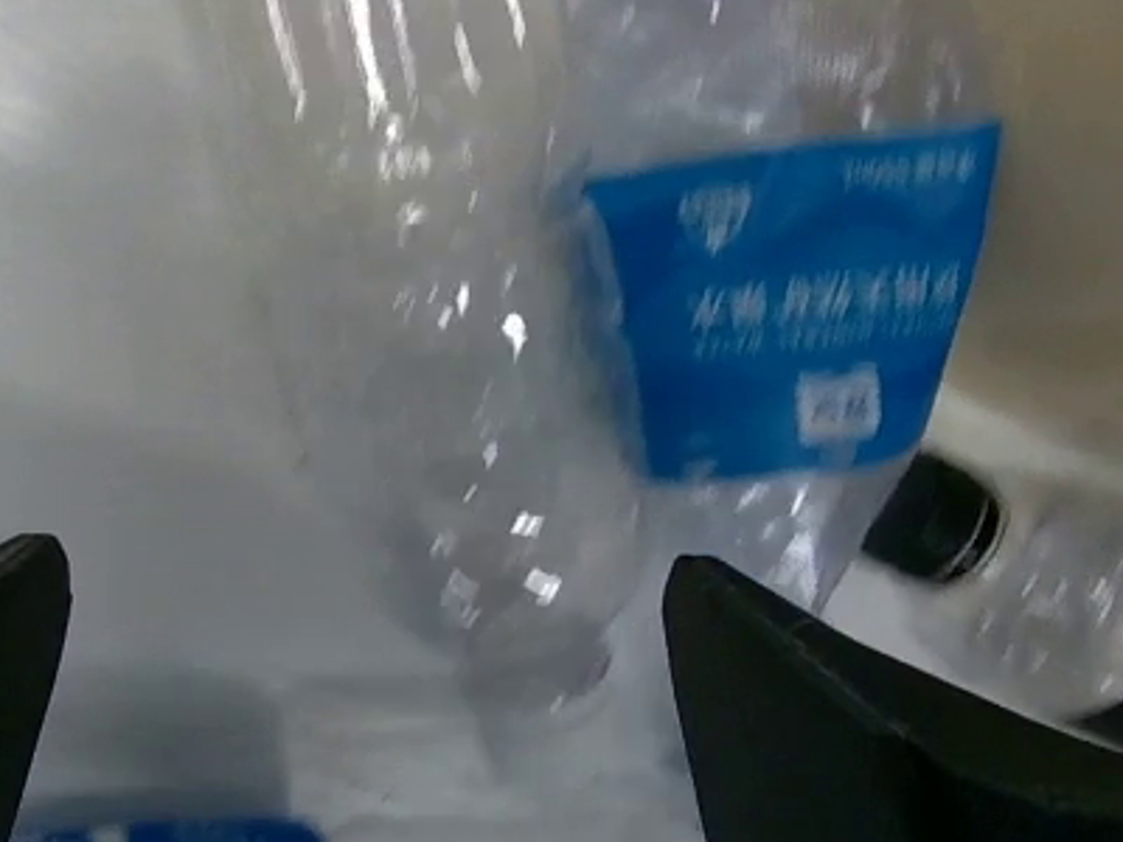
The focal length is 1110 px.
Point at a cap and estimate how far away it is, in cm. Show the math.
Position in the image: (939, 529)
Edge pixels: (911, 578), (969, 475)
Span in pixels = sqrt((969 - 911)^2 + (578 - 475)^2) = 118 px
Real span: about 2.8 cm
Depth = focal length * real span / span in pixels = 1110 * 2.8 / 118 = 26.3 cm
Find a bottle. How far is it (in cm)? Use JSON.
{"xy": [1073, 604], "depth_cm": 26.2}
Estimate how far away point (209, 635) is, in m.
0.241
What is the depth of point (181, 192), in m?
0.219
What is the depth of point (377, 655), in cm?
25.4
